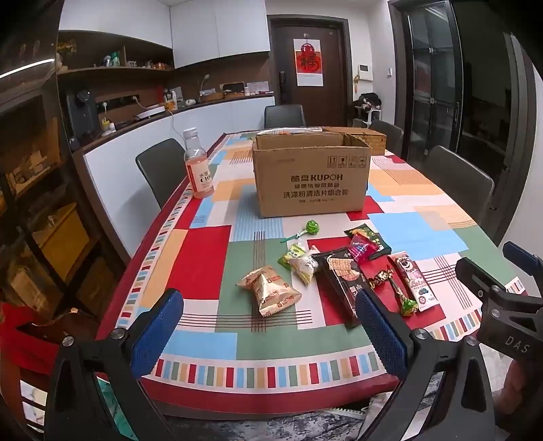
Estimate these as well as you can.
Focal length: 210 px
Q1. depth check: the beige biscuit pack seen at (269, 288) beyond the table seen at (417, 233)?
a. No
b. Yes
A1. a.

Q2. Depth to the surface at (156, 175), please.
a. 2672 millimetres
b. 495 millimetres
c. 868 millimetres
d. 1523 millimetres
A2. c.

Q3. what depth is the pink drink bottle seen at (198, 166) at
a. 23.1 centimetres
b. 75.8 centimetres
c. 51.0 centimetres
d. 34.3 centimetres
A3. c.

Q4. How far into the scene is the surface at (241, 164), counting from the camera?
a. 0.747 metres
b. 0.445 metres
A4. a.

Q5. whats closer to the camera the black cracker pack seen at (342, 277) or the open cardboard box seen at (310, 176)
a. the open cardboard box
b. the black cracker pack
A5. b.

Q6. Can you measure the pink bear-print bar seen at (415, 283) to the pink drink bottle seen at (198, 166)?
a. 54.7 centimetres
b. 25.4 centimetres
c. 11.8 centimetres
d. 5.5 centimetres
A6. a.

